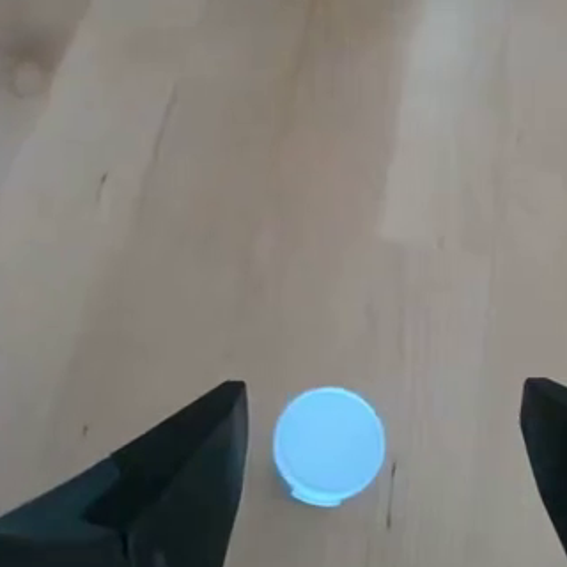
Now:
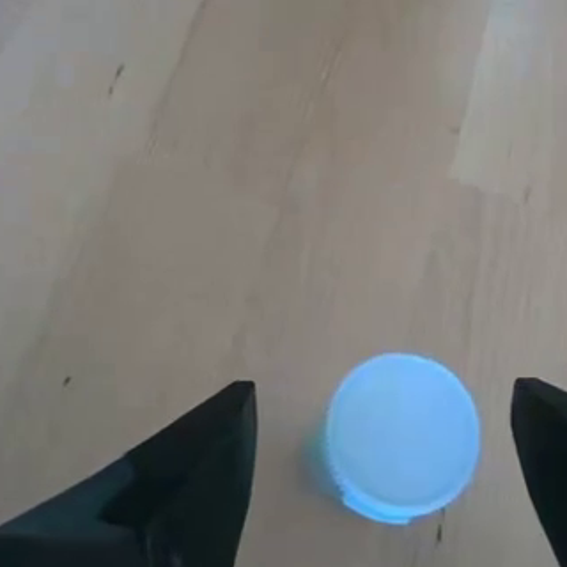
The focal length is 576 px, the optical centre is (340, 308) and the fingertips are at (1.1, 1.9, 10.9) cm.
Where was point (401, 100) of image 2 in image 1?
[334, 176]
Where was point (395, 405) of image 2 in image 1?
[323, 426]
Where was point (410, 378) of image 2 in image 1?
[332, 406]
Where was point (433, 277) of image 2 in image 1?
[368, 319]
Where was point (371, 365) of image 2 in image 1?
[301, 400]
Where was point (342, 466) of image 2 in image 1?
[289, 470]
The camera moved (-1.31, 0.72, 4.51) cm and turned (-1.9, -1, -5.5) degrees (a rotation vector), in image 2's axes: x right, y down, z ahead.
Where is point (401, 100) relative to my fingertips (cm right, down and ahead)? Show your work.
In image 1: (334, 176)
Lens distortion: small
Corrected for the turn = (334, 176) rotated by (1.9, 1, 5.5) degrees = (358, 156)
Disparity in y = 156 - 100 = 56 px
Pixels from centre = 156 - 308 = -152 px
Depth = (focal length * move down - pixels from centre * move ahead) / disparity = (576 * 0.72 - (-152) * 4.51) / 56 = (414.72 - (-685.52)) / 56 = 1100.24 / 56 = 19.6 cm
Right of the camera = (x - centre x) * depth / focal length = (401 - 340) * 19.6 / 576 = 2.1 cm
Down from the camera = (y - centre y) * depth / focal length = (100 - 308) * 19.6 / 576 = -7.1 cm
From the fingertips = (right, down, depth) - fingertips = (2.1, -7.1, 19.6) - (1.1, 1.9, 10.9) = (1.0, -9.0, 8.7) cm
Between the fingers? no
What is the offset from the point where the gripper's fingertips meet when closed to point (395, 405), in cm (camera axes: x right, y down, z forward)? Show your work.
In image 1: (323, 426)
Lens distortion: small
Corrected for the turn = (323, 426) rotated by (1.9, 1, 5.5) degrees = (323, 405)
Disparity in x = 323 - 395 = -72 px
Pixels from centre = 323 - 340 = -17 px
Depth = (focal length * move right - pixels from centre * move ahead) / disparity = (576 * (-1.31) - (-17) * 4.51) / (-72) = (-754.56 - (-76.67)) / (-72) = -677.89 / (-72) = 9.4 cm
Right of the camera = (x - centre x) * depth / focal length = (395 - 340) * 9.4 / 576 = 0.9 cm
Down from the camera = (y - centre y) * depth / focal length = (405 - 308) * 9.4 / 576 = 1.6 cm
From the fingertips = (right, down, depth) - fingertips = (0.9, 1.6, 9.4) - (1.1, 1.9, 10.9) = (-0.2, -0.3, -1.5) cm
Between the fingers? yes
